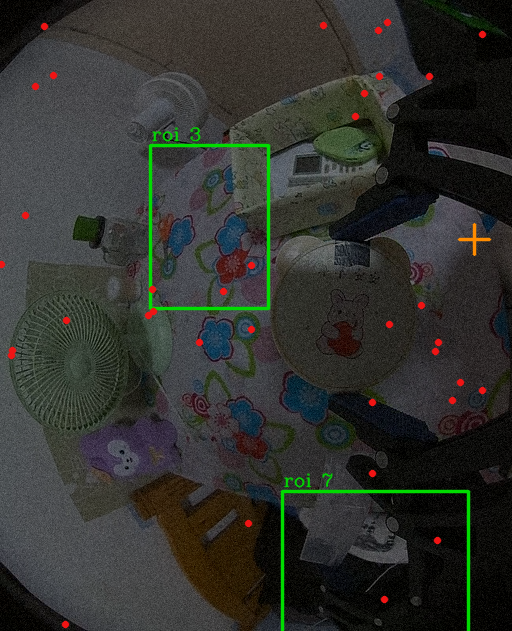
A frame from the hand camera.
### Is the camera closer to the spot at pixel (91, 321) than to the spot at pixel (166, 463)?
yes

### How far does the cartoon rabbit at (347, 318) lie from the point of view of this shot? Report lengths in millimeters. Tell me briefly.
Estimated at 110 millimeters.

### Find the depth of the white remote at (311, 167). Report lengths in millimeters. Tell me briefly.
Estimated at 276 millimeters.

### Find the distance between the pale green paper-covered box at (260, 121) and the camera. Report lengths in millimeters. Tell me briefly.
246 millimeters or so.

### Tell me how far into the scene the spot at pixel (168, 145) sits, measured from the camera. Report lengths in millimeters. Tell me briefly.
Roughly 770 millimeters from the viewpoint.

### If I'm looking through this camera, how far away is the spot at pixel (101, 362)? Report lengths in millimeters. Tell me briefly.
295 millimeters or so.

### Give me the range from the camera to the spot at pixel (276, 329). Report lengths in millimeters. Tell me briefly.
Maybe 116 millimeters.

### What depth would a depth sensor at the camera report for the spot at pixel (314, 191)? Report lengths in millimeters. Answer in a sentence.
I'd estimate 209 millimeters.

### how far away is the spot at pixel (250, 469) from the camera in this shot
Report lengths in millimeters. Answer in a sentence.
That's 378 millimeters.

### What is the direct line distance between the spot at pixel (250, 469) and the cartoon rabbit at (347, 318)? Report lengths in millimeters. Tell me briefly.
Approximately 390 millimeters.

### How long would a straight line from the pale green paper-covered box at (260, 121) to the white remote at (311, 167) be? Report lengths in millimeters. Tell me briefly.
Just about 96 millimeters.

